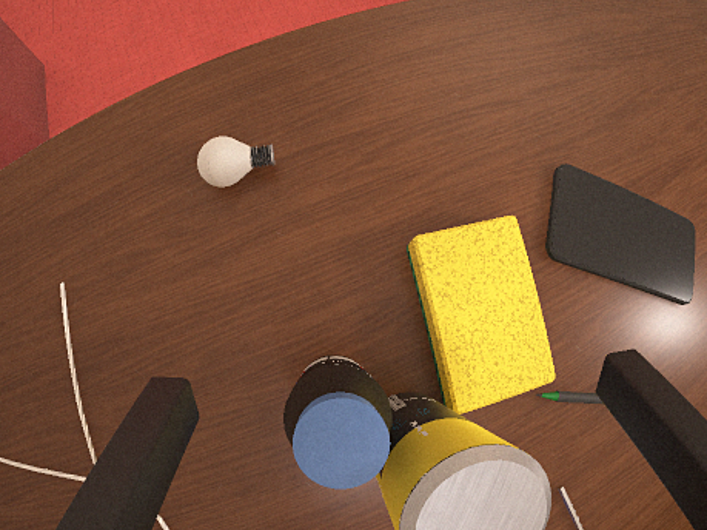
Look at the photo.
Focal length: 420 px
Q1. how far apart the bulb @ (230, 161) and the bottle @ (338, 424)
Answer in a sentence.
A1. It's about 17.0 centimetres.

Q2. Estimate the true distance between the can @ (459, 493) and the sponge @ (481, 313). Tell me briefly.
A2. Estimated: 13.4 centimetres.

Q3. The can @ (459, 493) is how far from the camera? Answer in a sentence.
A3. I'd say 11.0 centimetres.

